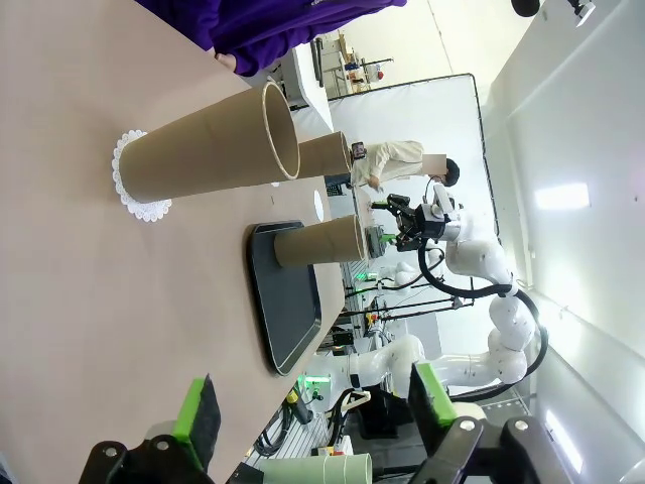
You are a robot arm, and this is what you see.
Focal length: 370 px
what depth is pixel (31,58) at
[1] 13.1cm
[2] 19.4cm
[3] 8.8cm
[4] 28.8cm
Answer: 2
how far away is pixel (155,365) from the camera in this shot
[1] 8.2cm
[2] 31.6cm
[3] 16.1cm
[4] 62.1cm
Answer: 2
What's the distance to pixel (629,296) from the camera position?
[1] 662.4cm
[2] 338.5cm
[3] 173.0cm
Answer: 3
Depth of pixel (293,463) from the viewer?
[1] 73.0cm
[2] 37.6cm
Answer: 1
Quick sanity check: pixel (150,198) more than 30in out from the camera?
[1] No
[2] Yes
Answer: 1
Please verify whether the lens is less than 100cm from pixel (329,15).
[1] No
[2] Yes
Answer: 2
